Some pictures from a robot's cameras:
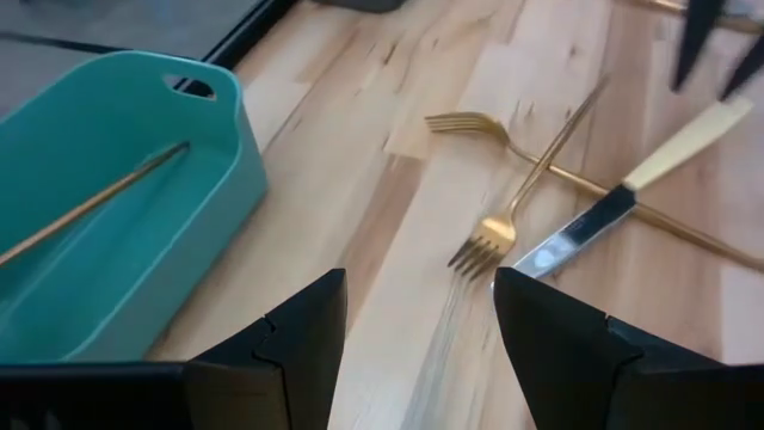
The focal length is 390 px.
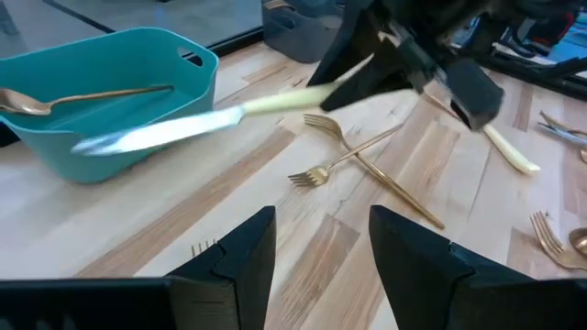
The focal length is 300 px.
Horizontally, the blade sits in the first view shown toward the right.
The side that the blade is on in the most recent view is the left.
